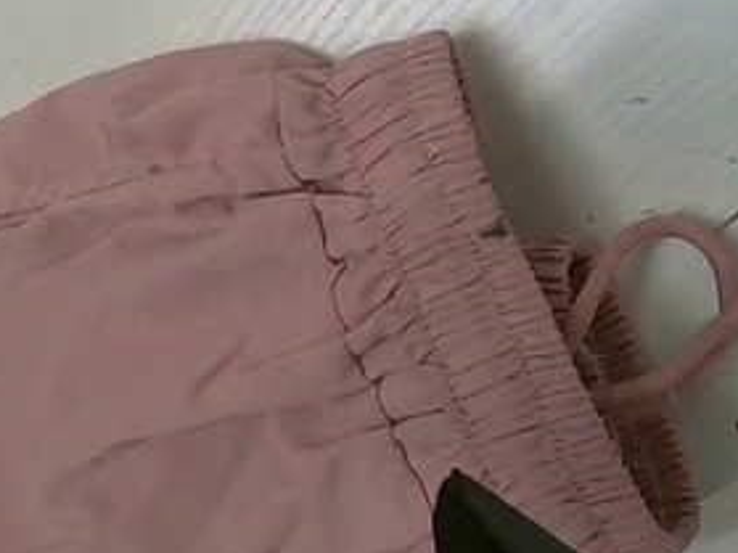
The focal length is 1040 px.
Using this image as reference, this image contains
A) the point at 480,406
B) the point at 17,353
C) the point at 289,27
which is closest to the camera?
the point at 480,406

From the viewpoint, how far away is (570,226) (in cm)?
28.4

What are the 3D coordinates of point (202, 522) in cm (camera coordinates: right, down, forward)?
(-5.2, 7.7, 31.7)

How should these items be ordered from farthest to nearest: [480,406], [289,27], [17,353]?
1. [17,353]
2. [289,27]
3. [480,406]

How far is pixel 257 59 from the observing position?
292 millimetres

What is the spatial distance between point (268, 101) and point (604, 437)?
122 millimetres

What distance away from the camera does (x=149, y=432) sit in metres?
0.313

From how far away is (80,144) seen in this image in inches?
12.14

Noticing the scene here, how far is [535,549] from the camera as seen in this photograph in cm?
11.2

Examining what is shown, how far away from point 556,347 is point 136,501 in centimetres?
15.1

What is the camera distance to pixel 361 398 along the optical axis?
28.1cm

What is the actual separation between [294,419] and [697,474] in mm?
110

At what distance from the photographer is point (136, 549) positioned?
33.1 centimetres

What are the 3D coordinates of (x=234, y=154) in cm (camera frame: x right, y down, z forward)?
(-3.8, -3.3, 28.8)

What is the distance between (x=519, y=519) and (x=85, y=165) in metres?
0.223

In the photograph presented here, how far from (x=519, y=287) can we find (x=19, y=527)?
0.203 metres

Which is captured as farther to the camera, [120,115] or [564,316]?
[120,115]

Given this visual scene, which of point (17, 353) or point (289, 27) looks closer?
point (289, 27)

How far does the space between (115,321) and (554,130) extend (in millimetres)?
139

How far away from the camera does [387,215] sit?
270 mm

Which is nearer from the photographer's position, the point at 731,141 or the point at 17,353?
the point at 731,141

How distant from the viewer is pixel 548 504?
0.248 meters

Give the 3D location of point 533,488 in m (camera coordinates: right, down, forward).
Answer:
(0.039, 0.051, 0.251)
